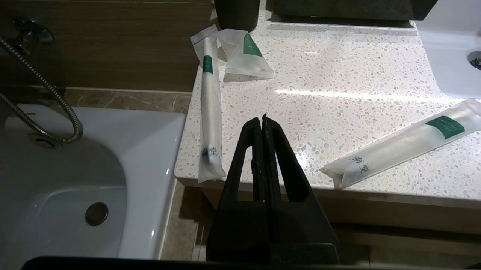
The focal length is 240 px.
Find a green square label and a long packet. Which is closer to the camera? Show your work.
Green square label: pixel (207, 59), depth ~ 30.7 cm
Long packet: pixel (440, 129), depth ~ 26.2 cm
Comparison: 26.2 < 30.7
Answer: long packet
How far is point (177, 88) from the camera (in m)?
0.630
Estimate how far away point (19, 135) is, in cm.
62.7
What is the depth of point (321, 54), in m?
0.341
